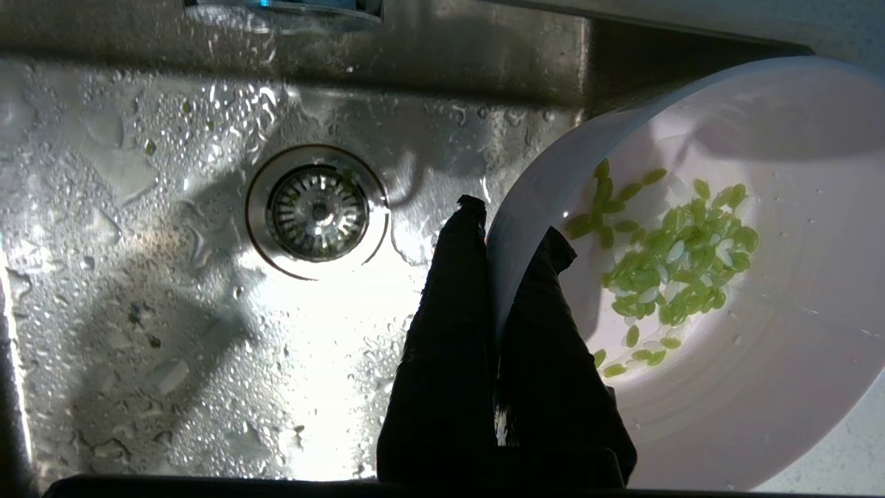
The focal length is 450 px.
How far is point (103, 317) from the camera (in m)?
0.370
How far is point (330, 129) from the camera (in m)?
0.369
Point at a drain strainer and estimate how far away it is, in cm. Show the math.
Position in the image: (314, 201)
Edge pixels: (249, 227), (382, 195)
Size in pixels = sqrt((382 - 249)^2 + (227 - 195)^2) = 137 px
Actual size: about 11.4 cm
Distance from the camera = focal length * actual size / size in pixels = 450 * 11.4 / 137 = 37.4 cm
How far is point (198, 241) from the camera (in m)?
0.371
